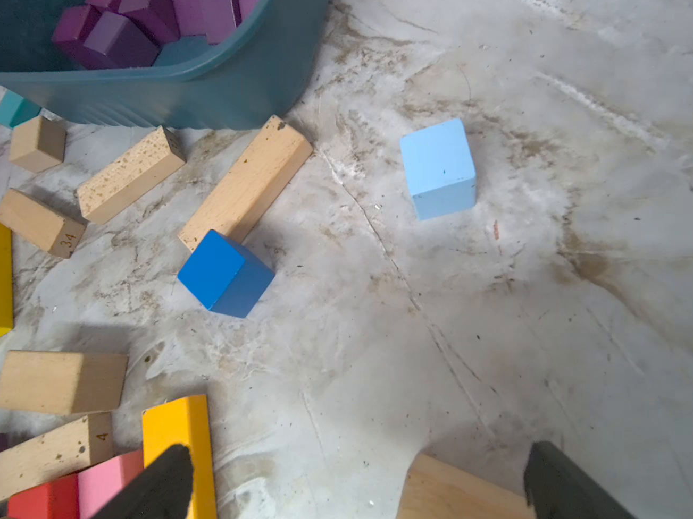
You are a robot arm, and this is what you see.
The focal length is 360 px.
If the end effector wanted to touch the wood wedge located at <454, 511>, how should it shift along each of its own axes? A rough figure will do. Right by 3 centimeters, down by 4 centimeters, forward by 1 centimeter.
